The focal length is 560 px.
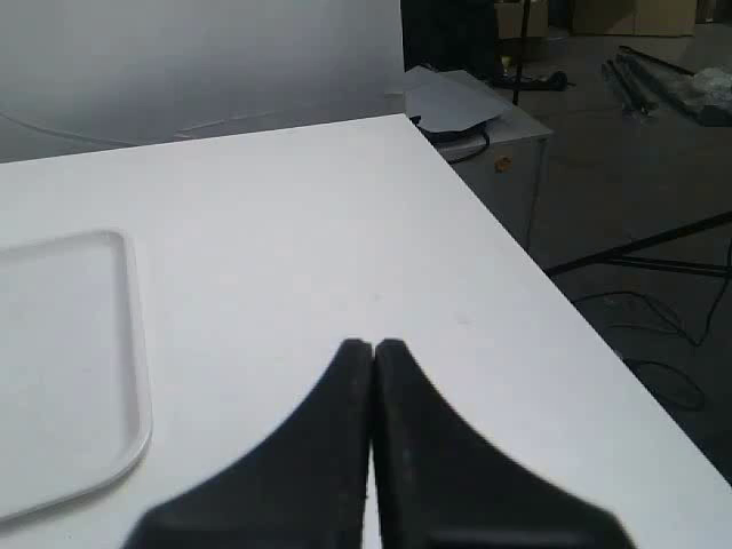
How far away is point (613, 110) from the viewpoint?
2748 millimetres

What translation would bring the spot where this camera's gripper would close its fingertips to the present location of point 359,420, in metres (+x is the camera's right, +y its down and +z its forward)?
(-0.002, -0.009, -0.037)

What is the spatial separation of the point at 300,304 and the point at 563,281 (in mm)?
1362

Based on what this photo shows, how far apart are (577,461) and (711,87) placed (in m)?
3.11

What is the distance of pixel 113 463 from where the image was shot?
0.30 m

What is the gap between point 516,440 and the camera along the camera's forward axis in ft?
1.04

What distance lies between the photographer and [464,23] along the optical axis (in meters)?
3.27

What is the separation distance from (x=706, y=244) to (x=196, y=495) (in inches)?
80.76

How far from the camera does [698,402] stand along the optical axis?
4.153 feet

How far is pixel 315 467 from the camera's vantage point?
0.224 ft

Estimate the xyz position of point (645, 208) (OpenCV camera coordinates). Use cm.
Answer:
(98.5, -15.3, 199.3)

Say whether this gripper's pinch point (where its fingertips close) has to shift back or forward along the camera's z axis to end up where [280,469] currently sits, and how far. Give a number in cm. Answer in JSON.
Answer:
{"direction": "back", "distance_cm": 5.3}

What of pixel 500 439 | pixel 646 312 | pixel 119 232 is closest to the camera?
pixel 500 439

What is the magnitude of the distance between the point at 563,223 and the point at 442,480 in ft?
6.48

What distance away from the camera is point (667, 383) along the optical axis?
4.306 feet

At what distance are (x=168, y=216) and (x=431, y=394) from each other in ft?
1.56

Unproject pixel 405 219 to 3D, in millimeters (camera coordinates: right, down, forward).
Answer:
(37, -31, 514)

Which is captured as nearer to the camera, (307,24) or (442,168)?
(442,168)

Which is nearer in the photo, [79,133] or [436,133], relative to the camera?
[79,133]

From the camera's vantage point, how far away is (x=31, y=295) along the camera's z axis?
0.43 meters

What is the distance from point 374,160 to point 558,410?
0.35m

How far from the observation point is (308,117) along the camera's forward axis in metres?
0.81

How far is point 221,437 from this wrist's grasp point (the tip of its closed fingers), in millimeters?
231

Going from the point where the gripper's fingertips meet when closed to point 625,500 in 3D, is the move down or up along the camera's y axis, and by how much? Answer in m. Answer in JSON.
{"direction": "down", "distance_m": 0.092}

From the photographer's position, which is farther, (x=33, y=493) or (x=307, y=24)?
(x=307, y=24)

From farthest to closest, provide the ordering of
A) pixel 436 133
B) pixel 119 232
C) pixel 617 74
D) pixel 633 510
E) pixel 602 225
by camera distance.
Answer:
pixel 617 74
pixel 602 225
pixel 436 133
pixel 119 232
pixel 633 510

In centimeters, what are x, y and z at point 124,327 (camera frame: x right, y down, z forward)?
(-17.0, 5.3, 40.0)
